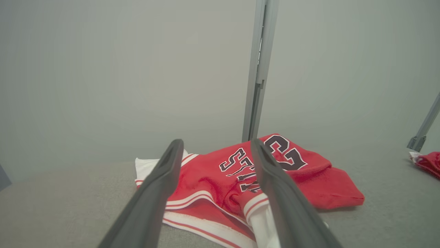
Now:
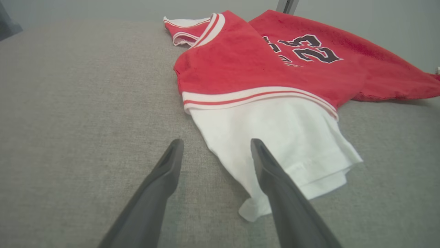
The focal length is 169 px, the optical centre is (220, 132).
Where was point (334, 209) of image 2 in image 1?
out of view
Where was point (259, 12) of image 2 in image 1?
[229, 118]
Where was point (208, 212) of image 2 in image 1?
out of view
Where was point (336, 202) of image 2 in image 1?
out of view
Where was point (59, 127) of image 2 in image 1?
out of view
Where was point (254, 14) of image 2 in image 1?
[226, 121]
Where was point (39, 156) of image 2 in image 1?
out of view
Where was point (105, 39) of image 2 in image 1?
[65, 233]
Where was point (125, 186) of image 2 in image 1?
out of view
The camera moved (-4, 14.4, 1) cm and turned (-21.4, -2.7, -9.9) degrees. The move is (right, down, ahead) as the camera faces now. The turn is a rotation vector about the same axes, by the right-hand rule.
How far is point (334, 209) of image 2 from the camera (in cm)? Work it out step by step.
Same point in image 1: out of view, so can't triangulate
Depth ≈ 12.6 cm
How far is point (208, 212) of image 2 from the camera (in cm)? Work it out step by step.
Same point in image 1: out of view, so can't triangulate
Depth ≈ 11.1 cm
